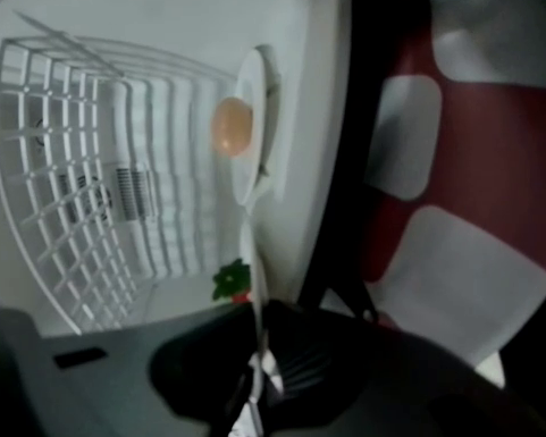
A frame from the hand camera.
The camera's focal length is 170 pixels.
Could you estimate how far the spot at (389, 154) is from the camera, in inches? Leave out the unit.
4

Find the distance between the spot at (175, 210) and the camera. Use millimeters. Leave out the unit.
256

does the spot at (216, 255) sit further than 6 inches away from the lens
yes

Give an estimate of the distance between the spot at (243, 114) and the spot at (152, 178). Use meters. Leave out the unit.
0.18

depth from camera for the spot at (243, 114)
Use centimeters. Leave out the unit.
14

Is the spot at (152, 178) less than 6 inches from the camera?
no

